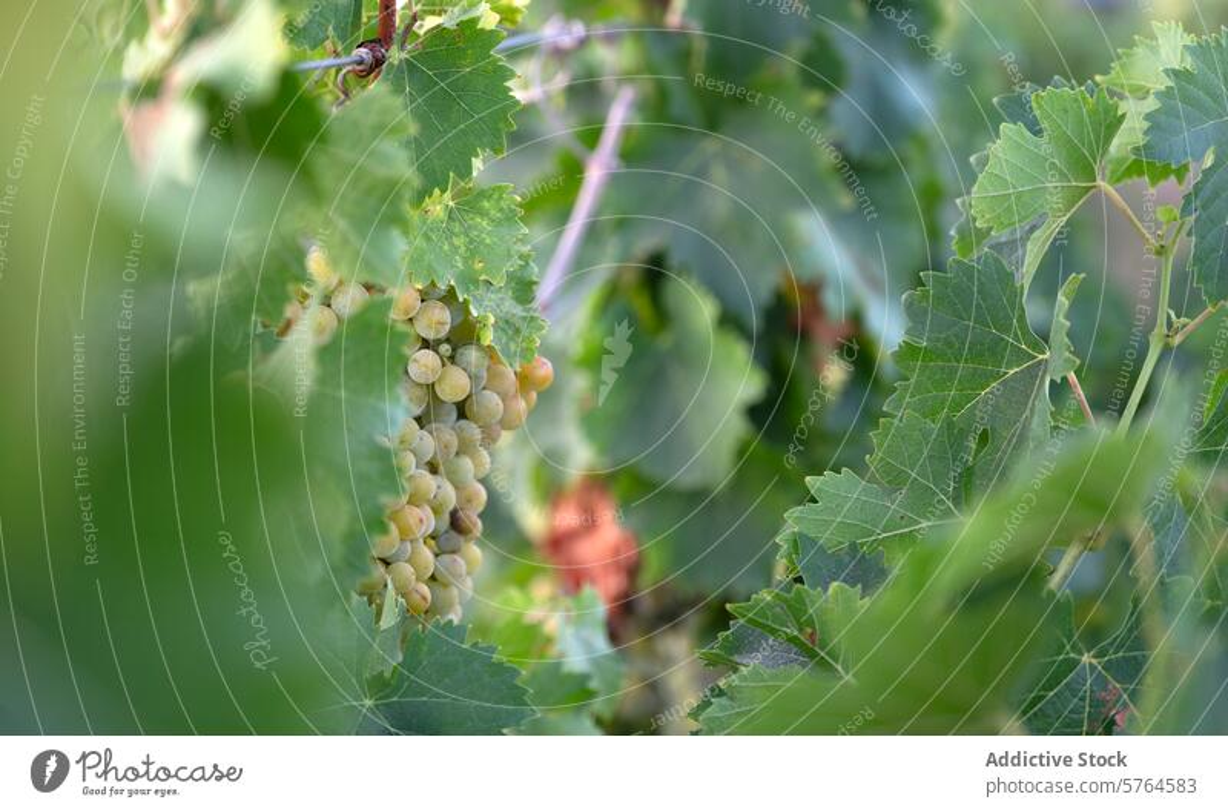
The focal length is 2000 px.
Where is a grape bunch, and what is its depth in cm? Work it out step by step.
Location: (436, 438)
Edge pixels: (427, 287), (445, 616)
Apparent span = √((445 − 427)² + (616 − 287)²) = 329 px
Real span ≈ 14.2 cm
Depth = focal length × real span ÷ apparent span = 2000 × 14.2 ÷ 329 = 86.3 cm
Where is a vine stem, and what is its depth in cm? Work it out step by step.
Location: (587, 197)
Edge pixels: (542, 311), (630, 88)
Apparent span = √((630 − 542)² + (311 − 88)²) = 240 px
Real span ≈ 16.6 cm
Depth = focal length × real span ÷ apparent span = 2000 × 16.6 ÷ 240 = 138.3 cm
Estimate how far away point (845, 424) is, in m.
1.58
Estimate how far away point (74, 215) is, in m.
0.68
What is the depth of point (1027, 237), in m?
0.92
